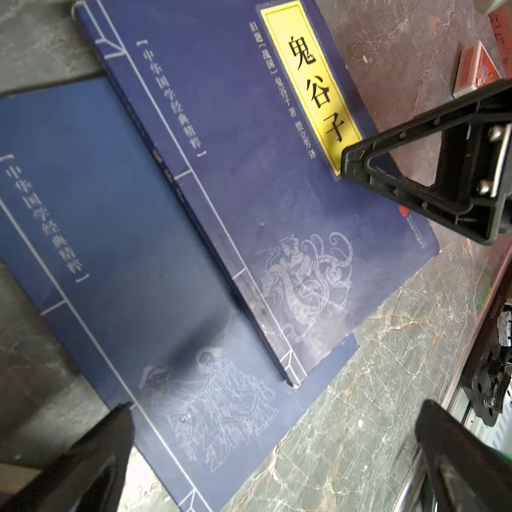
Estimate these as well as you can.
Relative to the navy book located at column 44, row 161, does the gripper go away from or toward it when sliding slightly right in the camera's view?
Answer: away from
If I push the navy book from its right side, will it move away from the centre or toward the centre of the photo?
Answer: away from the centre
